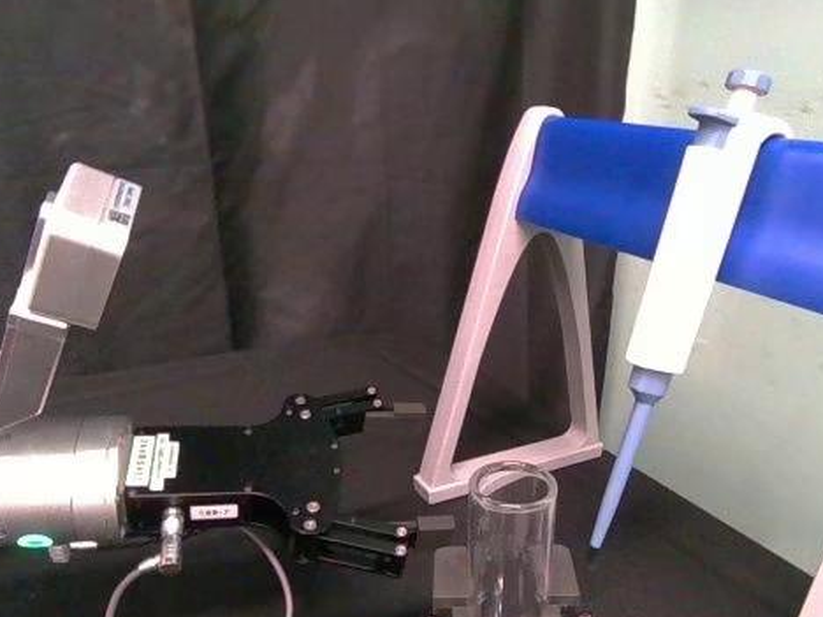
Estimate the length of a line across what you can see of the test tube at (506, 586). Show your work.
Physical size ≈ 1.6 cm
Endpoints: (472, 586), (547, 586)
Apparent size = 547 - 472 = 75 px
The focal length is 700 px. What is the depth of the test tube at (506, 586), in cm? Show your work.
Distance = focal length * physical size / apparent size = 700 * 1.6 / 75 = 14.9 cm
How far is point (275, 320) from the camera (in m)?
0.774
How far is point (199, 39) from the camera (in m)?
0.629
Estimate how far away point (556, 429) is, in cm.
62.0
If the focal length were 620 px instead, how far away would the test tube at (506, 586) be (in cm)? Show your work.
Distance = focal length * physical size / apparent size = 620 * 1.6 / 75 = 13.2 cm
